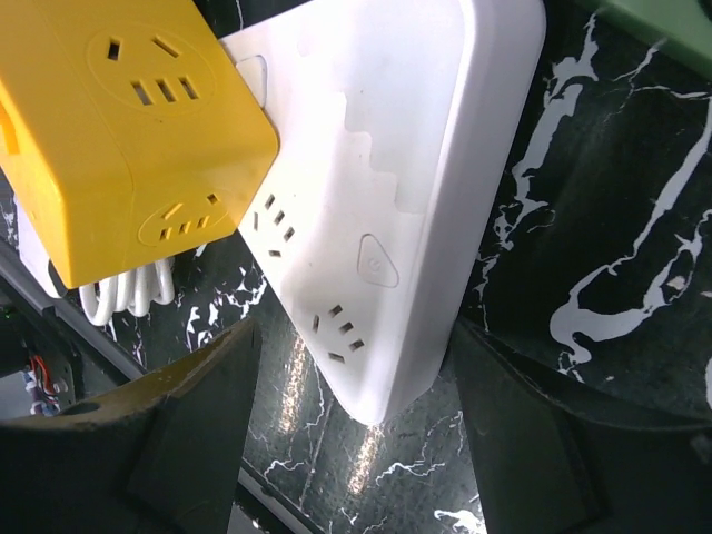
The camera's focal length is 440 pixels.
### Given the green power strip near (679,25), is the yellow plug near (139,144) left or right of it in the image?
left

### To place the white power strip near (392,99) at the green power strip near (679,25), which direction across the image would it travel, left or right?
right

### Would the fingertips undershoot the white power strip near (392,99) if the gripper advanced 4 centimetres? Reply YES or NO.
NO

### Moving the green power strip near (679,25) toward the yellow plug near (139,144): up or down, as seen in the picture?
down

